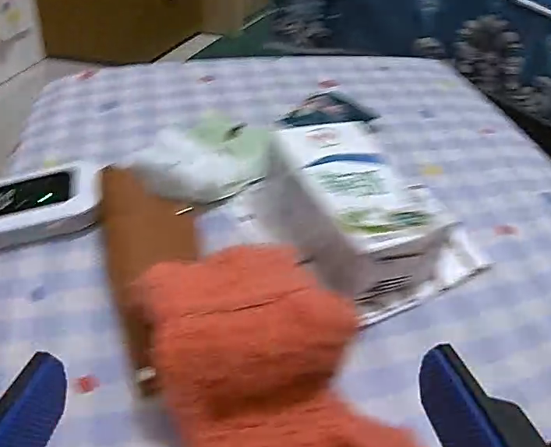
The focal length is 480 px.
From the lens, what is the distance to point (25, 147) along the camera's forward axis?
0.351 m

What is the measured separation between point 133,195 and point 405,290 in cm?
16.2

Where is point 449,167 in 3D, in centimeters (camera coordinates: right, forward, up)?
(13.3, 34.9, 4.3)

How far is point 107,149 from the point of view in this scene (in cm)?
34.4

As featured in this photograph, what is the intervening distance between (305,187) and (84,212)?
12.8 centimetres

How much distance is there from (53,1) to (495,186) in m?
1.564

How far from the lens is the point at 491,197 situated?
1.066 feet

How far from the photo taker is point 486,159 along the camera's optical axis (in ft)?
1.198

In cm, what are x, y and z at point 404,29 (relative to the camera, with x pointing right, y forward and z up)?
(18.3, 61.5, 27.0)

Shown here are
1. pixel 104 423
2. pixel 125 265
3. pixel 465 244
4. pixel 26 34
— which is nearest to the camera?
pixel 104 423

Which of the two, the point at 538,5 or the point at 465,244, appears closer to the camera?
the point at 465,244

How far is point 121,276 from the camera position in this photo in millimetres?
235

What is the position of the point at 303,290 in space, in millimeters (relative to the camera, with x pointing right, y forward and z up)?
(12, 196, -27)

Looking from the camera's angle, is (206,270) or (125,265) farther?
(125,265)

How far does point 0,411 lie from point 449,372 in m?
0.095

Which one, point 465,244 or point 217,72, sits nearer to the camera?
point 465,244

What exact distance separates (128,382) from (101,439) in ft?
0.100

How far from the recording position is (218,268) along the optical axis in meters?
0.205

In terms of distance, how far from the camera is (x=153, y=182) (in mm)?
297

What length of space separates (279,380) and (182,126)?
0.818 feet

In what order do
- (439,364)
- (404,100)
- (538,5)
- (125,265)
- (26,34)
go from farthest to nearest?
(26,34), (538,5), (404,100), (125,265), (439,364)

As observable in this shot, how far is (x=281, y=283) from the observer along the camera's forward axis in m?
0.197

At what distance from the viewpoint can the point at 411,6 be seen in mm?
590
